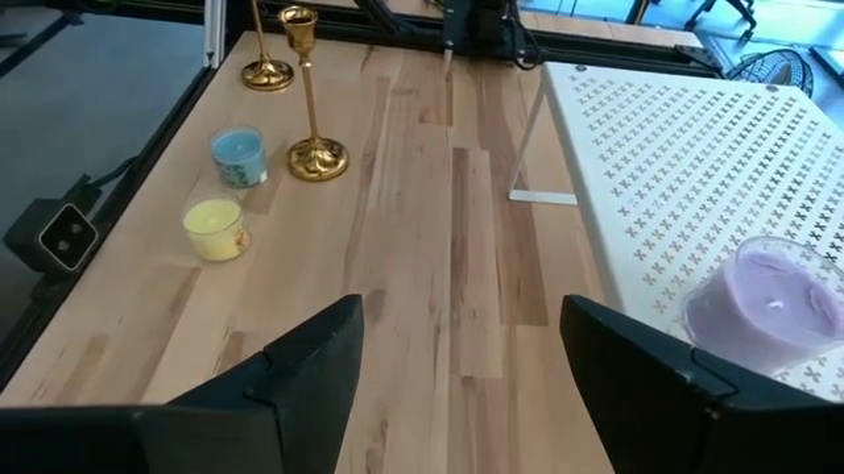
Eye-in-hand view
Camera's-eye view: which sideways move, left or right, would risk hitting the purple candle at pixel (x=762, y=311)? Answer: right
If I put my fingers on the right side of the purple candle at pixel (x=762, y=311), from the camera's view, are they between the purple candle at pixel (x=762, y=311) and the small blue candle at pixel (x=239, y=153)? Answer: no
Pulling the small blue candle at pixel (x=239, y=153) to centre it in the picture: is the leading edge its right or left side? Answer: right
Which direction should the purple candle at pixel (x=762, y=311) be pushed, toward the camera or away from the camera, so it ends up the same distance from the lens as the small blue candle at pixel (x=239, y=153)? Answer: away from the camera
